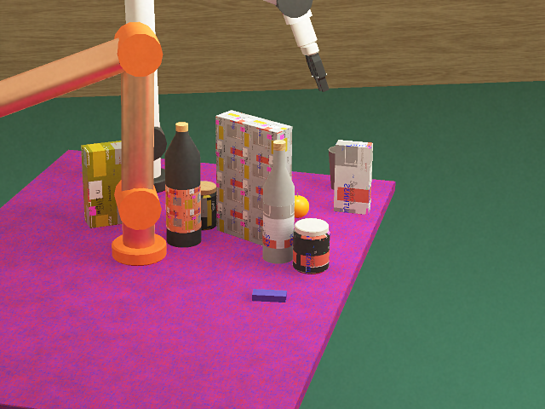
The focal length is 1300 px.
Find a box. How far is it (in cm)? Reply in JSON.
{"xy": [245, 170], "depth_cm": 321.9}
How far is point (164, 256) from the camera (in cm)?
318.1
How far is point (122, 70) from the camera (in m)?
2.987
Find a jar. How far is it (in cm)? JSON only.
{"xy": [311, 246], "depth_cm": 307.3}
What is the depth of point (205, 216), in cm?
332.5
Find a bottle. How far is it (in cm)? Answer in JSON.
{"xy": [278, 210], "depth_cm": 310.8}
